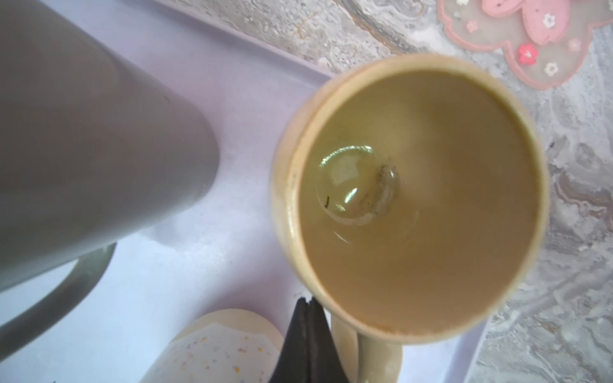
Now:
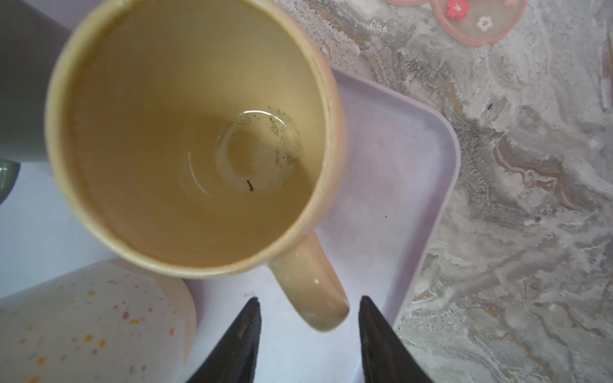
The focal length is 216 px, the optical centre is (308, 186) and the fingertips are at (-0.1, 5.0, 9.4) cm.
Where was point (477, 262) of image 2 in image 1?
[538, 286]
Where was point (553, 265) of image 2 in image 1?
[601, 284]
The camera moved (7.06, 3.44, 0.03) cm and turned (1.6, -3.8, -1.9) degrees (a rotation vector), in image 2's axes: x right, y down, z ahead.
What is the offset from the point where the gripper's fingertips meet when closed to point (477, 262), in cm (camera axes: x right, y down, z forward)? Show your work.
Same point in image 1: (538, 286)
Lens distortion: small
Without the rotation = (538, 286) rotated by (-1.6, 3.8, 1.9) degrees = (571, 310)
Disparity in x = 571 − 477 = 94 px
Pixels from centre = 571 − 308 = 263 px
Depth = (focal length × move right − pixels from centre × move ahead) / disparity = (216 × 7.06 − 263 × 0.03) / 94 = (1524.96 − 7.89) / 94 = 1517.07 / 94 = 16.1 cm
Right of the camera ≈ 12.6 cm
Down from the camera ≈ 5.3 cm
From the fingertips = (right, down, depth) − fingertips = (12.6, 5.3, 16.1) − (-0.1, 5.0, 9.4) = (12.7, 0.3, 6.7) cm
Between the fingers? no
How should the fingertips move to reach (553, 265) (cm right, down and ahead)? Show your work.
Same point in image 1: (601, 284)
Lens distortion: small
Without the rotation = (601, 284) rotated by (-1.6, 3.8, 1.9) degrees = (647, 313)
Disparity in x = 647 − 553 = 94 px
Pixels from centre = 647 − 308 = 339 px
Depth = (focal length × move right − pixels from centre × move ahead) / disparity = (216 × 7.06 − 339 × 0.03) / 94 = (1524.96 − 10.17) / 94 = 1514.79 / 94 = 16.1 cm
Right of the camera ≈ 18.3 cm
Down from the camera ≈ 5.5 cm
From the fingertips = (right, down, depth) − fingertips = (18.3, 5.5, 16.1) − (-0.1, 5.0, 9.4) = (18.4, 0.5, 6.7) cm
Between the fingers? no
